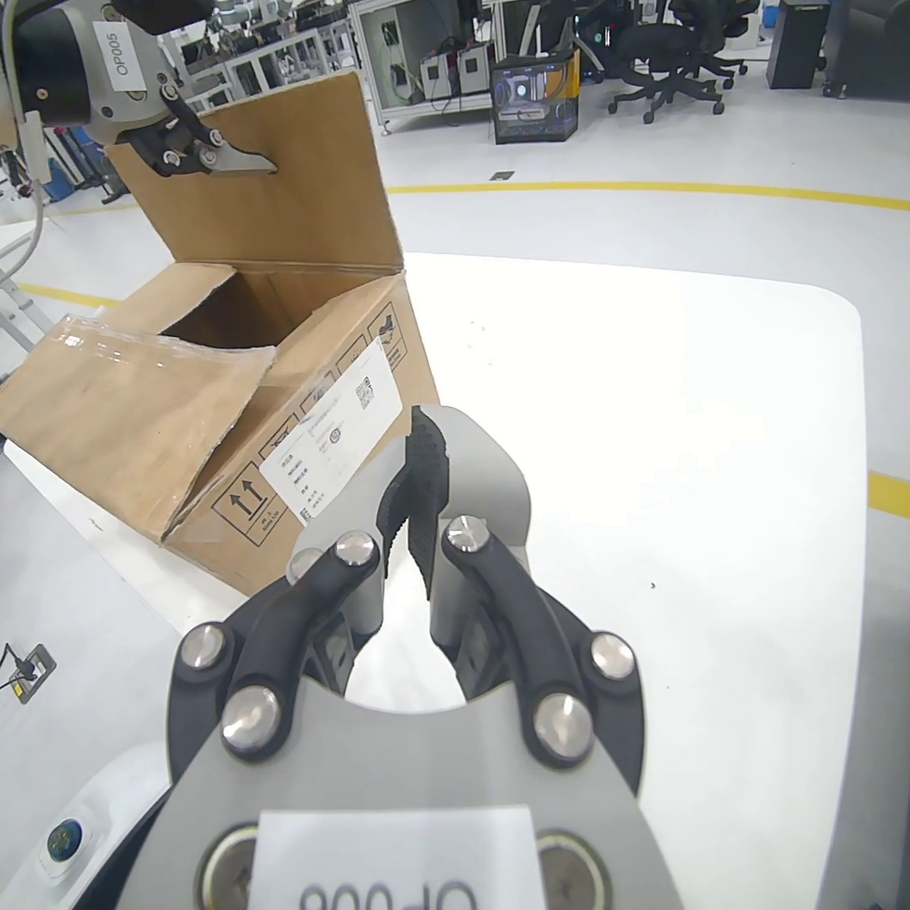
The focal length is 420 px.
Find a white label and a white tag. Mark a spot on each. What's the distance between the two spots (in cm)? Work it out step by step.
White label: at (337, 433), depth: about 28.8 cm
White tag: at (120, 61), depth: about 21.1 cm
Difference in the image plane: about 23.3 cm
Depth difference = 28.8 - 21.1 = 7.7 cm
Total distance = sqrt(difference in the image plane^2 + depth difference^2) = sqrt(23.3^2 + 7.7^2) = 24.5 cm
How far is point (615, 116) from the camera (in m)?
2.490
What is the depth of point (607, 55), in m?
2.882
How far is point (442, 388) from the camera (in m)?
0.450
